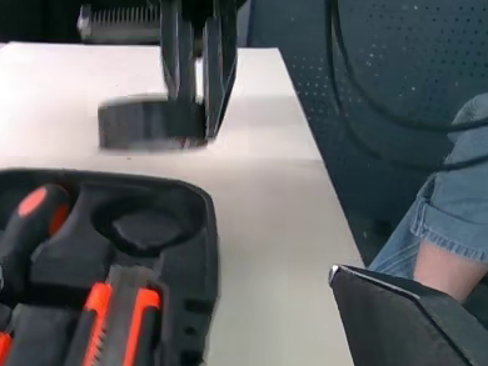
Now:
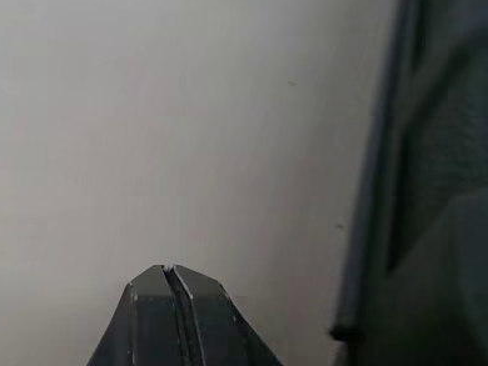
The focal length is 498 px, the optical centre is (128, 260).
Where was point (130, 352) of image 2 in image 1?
on the gripper
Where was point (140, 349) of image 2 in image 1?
on the gripper
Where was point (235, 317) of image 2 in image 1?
on the gripper
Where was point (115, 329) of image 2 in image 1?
on the gripper
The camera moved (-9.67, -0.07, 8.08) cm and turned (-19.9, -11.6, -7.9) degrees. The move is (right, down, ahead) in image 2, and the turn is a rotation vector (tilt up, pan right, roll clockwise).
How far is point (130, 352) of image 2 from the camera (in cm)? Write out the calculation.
In image 1: it moves with the camera, so can't triangulate
Depth by eye ≈ 6.9 cm
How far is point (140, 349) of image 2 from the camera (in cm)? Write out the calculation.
In image 1: it moves with the camera, so can't triangulate
Depth by eye ≈ 6.7 cm
